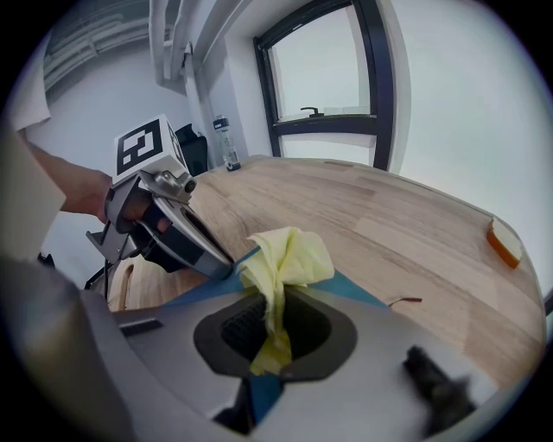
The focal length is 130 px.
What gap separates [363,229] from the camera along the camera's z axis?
0.170 meters

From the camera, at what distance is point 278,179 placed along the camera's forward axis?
1.257 feet

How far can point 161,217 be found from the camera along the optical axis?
9.8 cm

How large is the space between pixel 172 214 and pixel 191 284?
0.311ft

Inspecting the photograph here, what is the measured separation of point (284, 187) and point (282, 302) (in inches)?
10.81

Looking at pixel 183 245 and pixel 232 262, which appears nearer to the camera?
pixel 183 245

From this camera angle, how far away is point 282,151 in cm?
112.9

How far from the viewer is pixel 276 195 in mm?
293

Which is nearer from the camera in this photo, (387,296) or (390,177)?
(387,296)

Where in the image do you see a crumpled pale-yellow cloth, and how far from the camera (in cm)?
(286, 255), 11.0 cm

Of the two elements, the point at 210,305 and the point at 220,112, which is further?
the point at 220,112

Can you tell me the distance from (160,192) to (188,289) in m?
0.116

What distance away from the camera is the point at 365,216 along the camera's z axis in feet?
0.627

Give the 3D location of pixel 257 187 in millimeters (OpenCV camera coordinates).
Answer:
(-61, -91, 351)

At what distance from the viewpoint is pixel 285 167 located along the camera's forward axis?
0.484 meters

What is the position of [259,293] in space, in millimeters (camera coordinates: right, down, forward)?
(-14, 51, 83)

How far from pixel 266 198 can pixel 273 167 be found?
27.6 centimetres

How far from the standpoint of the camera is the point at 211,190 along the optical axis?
41.3 centimetres
